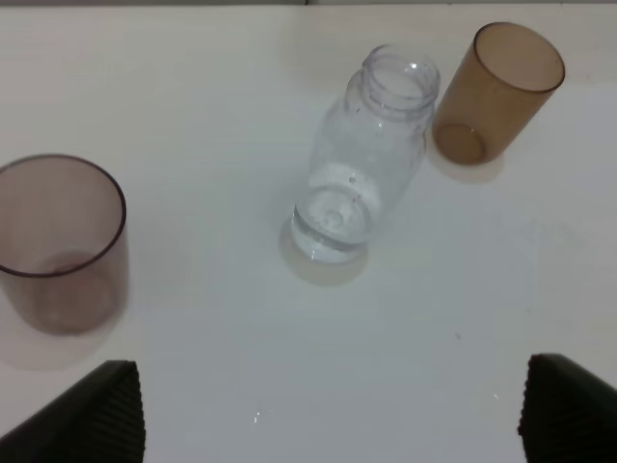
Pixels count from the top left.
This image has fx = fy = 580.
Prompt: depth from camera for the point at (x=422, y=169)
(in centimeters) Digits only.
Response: 43.4

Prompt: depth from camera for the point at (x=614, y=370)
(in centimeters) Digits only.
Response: 37.1

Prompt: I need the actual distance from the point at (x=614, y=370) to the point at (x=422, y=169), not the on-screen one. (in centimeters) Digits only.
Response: 18.2

